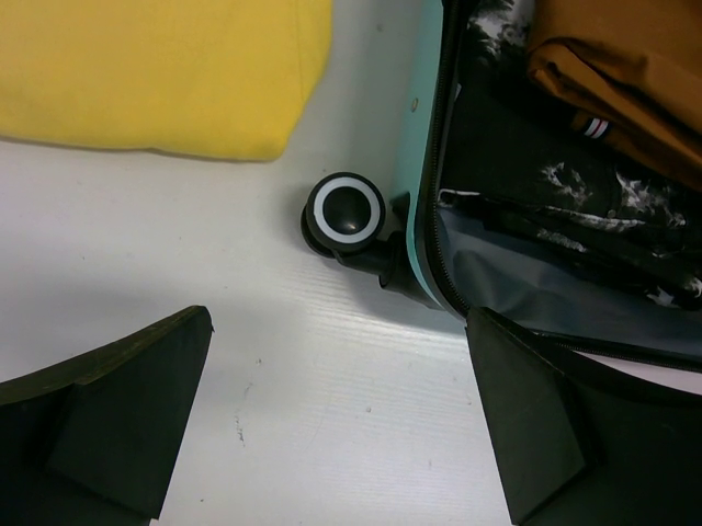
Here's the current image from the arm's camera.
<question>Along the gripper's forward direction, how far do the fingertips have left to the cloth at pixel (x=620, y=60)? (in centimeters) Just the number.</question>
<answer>17.9</answer>
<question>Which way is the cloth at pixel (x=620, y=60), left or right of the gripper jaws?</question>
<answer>right</answer>
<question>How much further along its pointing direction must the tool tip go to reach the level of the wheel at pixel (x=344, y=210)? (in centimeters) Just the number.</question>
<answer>12.8</answer>
